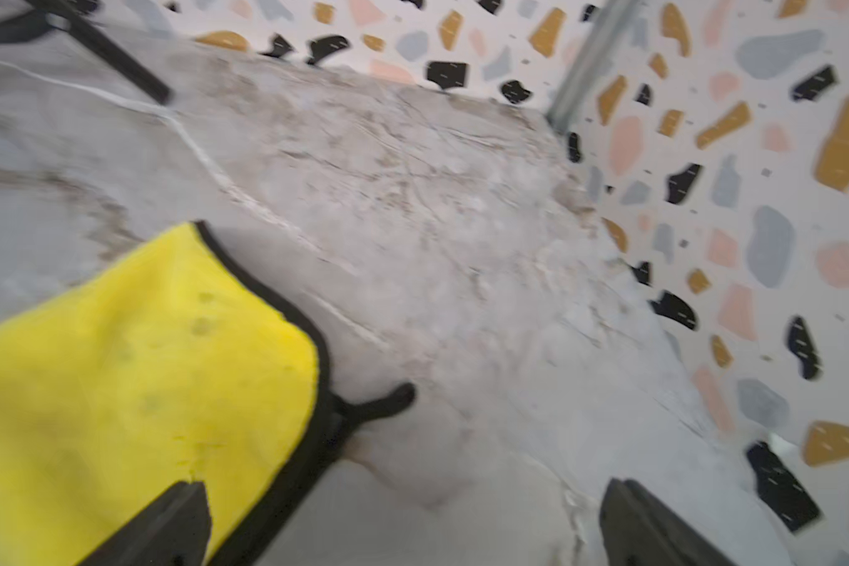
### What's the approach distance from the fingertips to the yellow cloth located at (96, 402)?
Close to 81 mm.

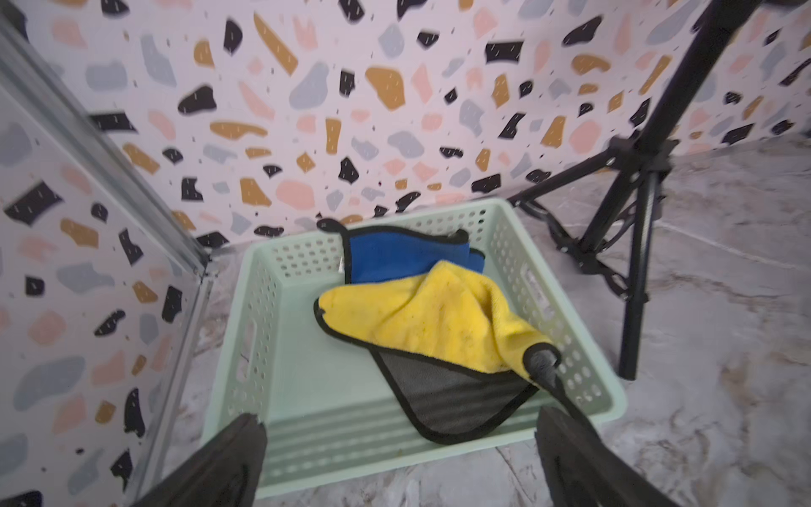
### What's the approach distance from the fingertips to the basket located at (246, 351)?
Close to 162 mm.

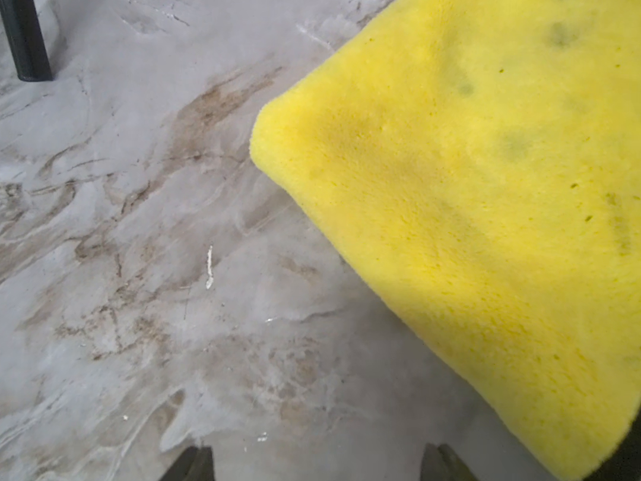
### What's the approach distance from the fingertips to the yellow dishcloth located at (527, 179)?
Close to 66 mm.

